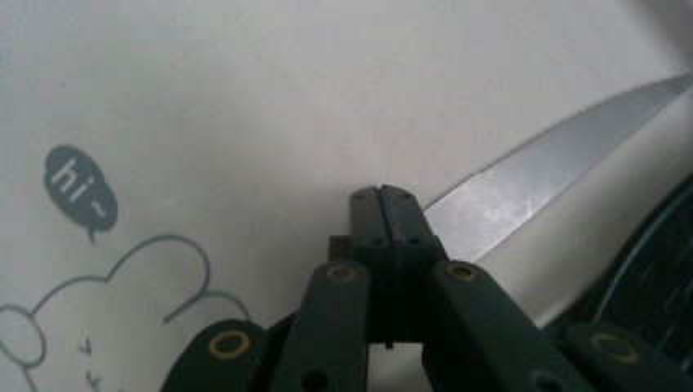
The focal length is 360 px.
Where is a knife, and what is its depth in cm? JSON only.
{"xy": [487, 208], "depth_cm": 11.1}
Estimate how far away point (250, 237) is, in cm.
11.3
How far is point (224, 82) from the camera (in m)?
0.114
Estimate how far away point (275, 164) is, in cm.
11.3
